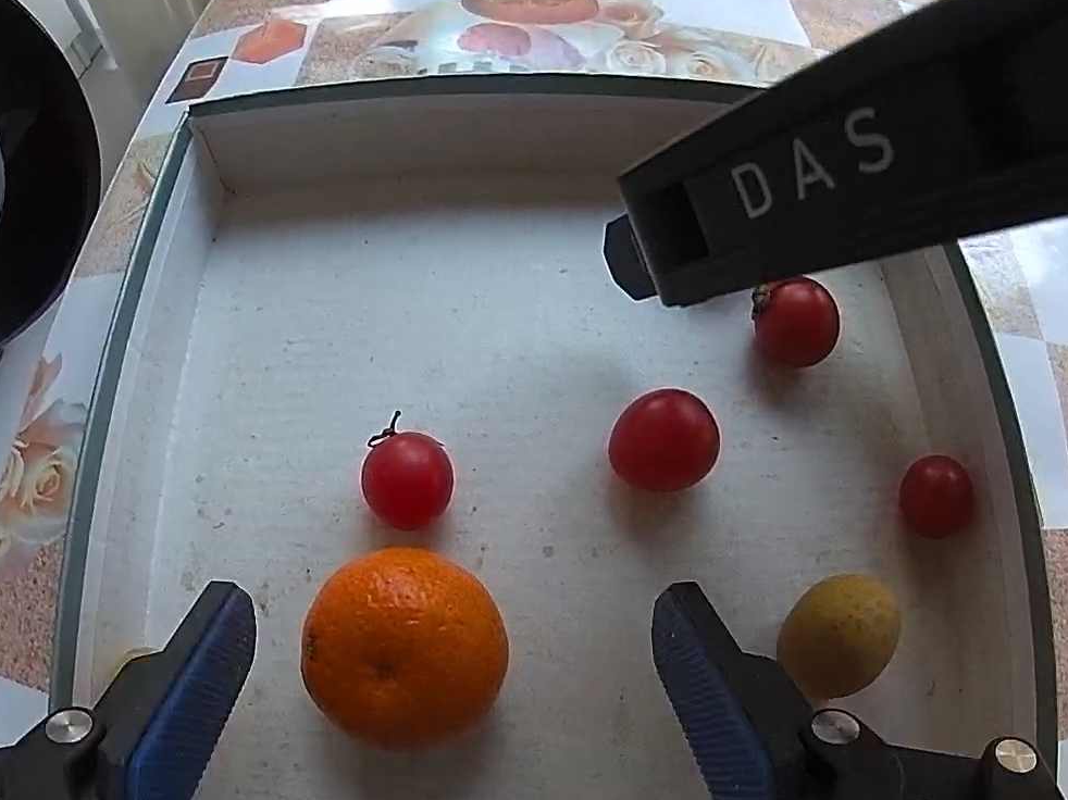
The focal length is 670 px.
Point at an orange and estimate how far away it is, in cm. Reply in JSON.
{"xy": [400, 635], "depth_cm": 10.8}
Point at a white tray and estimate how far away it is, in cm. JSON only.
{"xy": [303, 307], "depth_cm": 17.4}
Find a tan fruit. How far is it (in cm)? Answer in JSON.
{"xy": [841, 630], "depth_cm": 11.0}
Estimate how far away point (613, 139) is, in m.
0.175
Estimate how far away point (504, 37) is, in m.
0.217
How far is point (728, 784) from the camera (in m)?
0.074
